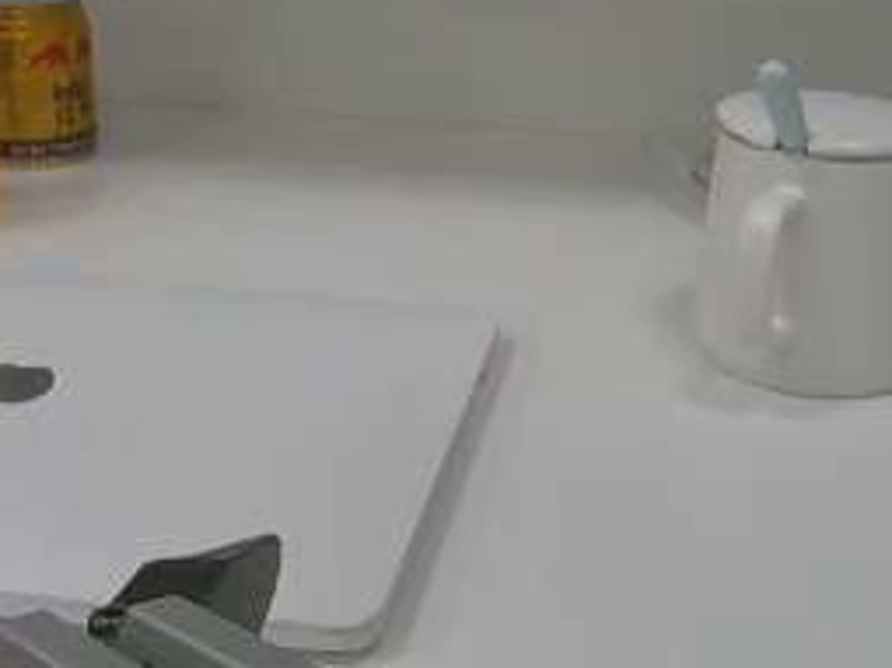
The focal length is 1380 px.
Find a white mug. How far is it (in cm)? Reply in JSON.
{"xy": [820, 260], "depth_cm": 48.3}
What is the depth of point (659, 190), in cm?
72.6
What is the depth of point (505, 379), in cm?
50.9
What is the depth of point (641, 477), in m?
0.44
